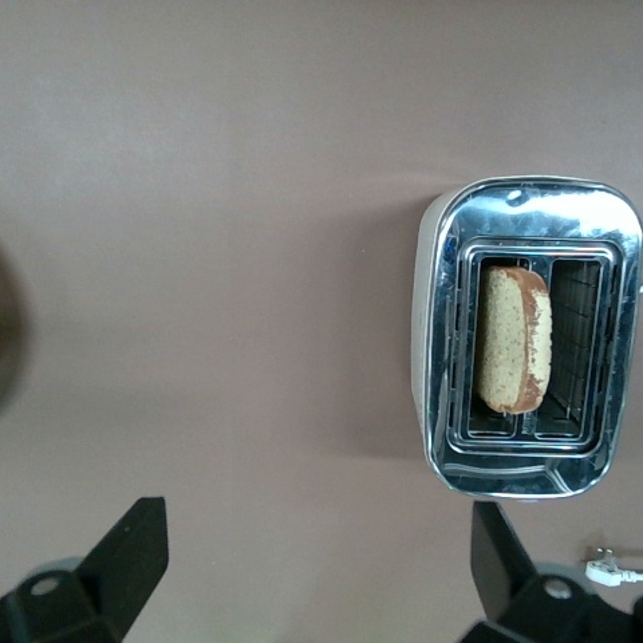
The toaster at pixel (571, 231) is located 11.3 inches from the end effector's fingertips.
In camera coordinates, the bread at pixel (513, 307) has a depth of 14.0 inches.
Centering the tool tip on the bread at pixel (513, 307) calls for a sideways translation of 4.7 inches to the right.
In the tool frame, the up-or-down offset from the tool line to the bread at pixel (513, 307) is 1.9 inches up.
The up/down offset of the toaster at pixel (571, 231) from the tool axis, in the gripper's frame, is 4.0 inches up.
